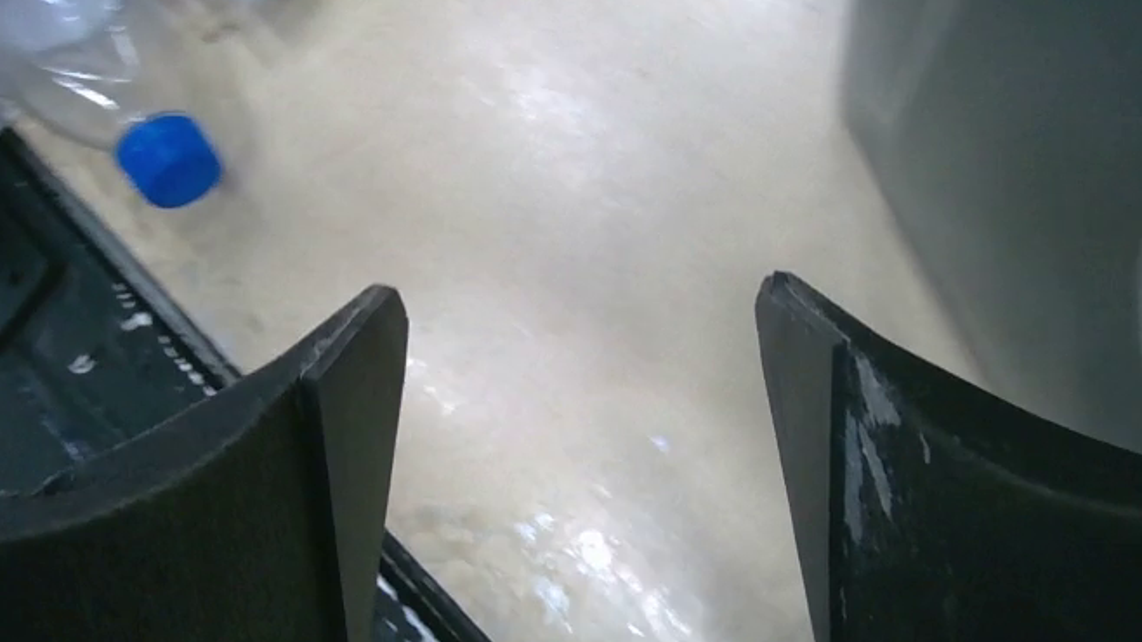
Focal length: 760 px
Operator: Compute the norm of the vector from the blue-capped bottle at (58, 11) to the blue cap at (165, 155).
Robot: Approx. 3.4 inches.
